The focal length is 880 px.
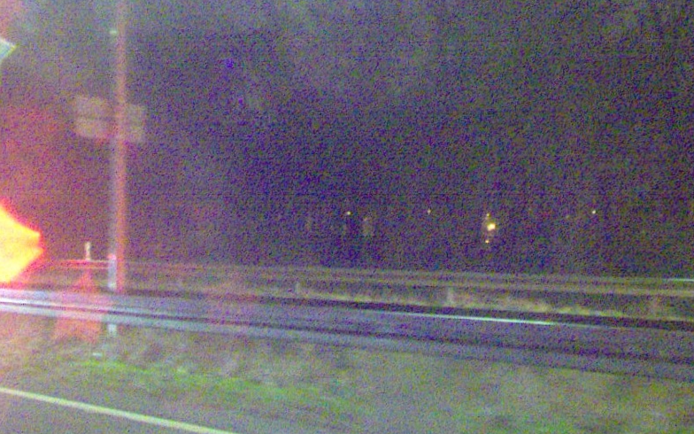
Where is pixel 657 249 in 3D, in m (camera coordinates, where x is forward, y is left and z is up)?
(19.76, -6.64, -0.68)

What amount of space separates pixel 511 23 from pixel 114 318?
593 inches

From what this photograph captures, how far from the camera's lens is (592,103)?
73.2 feet

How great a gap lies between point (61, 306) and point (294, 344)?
3017 mm

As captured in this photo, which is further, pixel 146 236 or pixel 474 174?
pixel 146 236

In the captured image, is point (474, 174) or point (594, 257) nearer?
point (594, 257)

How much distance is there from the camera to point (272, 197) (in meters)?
65.4

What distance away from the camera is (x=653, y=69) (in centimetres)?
2118

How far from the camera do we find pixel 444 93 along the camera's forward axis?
40575mm

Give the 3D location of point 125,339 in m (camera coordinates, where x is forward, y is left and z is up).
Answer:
(9.05, 2.31, -1.25)

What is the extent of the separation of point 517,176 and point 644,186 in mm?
2779

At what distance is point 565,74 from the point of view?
21119 millimetres

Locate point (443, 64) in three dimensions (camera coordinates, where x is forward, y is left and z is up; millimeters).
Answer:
(36115, -3811, 5980)

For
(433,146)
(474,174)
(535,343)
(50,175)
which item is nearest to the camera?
(535,343)

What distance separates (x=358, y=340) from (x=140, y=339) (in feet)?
9.72

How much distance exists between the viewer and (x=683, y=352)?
5.76m

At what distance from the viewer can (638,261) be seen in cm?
2012

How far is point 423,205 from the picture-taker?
26.7 meters

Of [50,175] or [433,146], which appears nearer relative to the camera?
[433,146]

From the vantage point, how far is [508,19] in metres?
23.7

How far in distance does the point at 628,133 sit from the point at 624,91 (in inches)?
65.3

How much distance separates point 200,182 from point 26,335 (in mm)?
42170

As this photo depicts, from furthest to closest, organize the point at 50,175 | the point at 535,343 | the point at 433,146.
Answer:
the point at 50,175 → the point at 433,146 → the point at 535,343
